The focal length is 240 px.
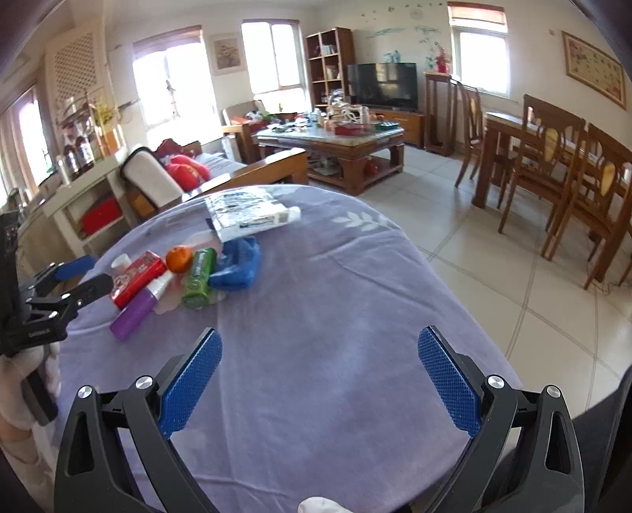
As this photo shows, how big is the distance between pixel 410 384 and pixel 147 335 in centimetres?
24.9

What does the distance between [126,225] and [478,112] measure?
9.224 ft

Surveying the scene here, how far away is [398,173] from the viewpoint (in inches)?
86.14

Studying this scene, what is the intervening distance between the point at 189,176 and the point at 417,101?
3063mm

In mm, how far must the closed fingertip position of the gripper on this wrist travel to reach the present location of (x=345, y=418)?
67

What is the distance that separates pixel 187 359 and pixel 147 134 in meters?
3.568

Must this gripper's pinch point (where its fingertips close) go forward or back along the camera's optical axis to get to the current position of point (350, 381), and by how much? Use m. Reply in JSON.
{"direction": "forward", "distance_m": 0.028}

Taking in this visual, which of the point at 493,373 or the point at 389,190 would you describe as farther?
the point at 389,190

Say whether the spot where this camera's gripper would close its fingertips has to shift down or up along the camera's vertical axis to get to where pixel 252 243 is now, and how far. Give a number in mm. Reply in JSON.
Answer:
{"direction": "up", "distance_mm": 61}

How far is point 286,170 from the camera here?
3.718ft

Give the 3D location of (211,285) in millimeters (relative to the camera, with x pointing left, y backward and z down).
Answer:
(109, -235, 21)

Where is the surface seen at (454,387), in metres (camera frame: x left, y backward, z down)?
(-0.050, -0.071, 0.045)

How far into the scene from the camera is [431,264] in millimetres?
1235

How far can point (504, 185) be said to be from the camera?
1.464 m

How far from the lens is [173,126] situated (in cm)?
250.3

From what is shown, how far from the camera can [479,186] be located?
155.3cm

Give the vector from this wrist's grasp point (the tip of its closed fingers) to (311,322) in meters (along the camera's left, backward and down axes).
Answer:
(0.006, -0.073, 0.012)

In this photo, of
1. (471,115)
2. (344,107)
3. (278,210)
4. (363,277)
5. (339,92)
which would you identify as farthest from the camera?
(339,92)

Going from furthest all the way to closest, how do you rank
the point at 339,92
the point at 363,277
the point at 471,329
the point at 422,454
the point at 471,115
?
the point at 339,92, the point at 471,115, the point at 363,277, the point at 471,329, the point at 422,454

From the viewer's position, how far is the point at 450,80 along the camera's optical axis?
192.0 centimetres

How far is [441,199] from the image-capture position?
5.769 feet

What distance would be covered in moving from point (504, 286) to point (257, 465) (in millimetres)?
1395

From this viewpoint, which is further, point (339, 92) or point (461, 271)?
point (339, 92)

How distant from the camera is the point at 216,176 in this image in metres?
1.628

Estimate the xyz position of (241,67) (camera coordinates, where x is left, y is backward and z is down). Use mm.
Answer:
(1136, -2648, -2986)

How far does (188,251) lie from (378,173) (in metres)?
2.003

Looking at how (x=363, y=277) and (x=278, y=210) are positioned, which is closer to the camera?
(x=363, y=277)
